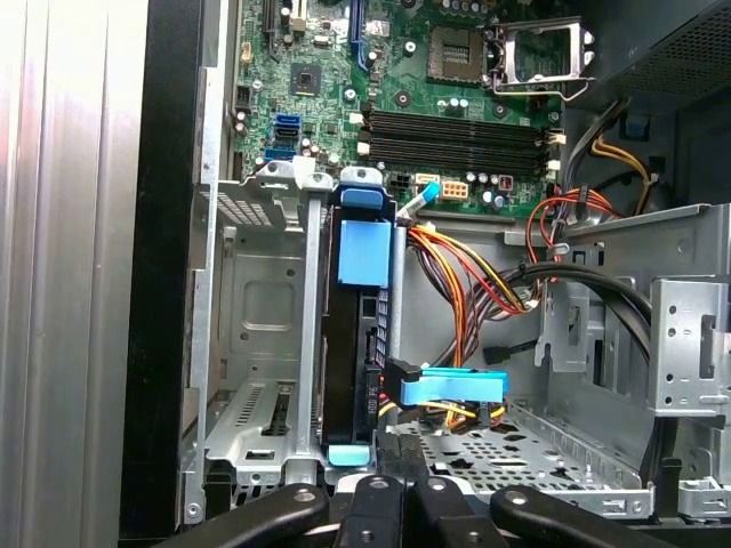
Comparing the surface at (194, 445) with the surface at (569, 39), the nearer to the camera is the surface at (194, 445).
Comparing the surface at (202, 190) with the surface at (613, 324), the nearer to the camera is the surface at (202, 190).
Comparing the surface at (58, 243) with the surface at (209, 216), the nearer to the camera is the surface at (209, 216).
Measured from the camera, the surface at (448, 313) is 35 centimetres away.
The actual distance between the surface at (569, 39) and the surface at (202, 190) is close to 30 centimetres.
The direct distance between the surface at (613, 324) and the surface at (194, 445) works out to 31 centimetres.
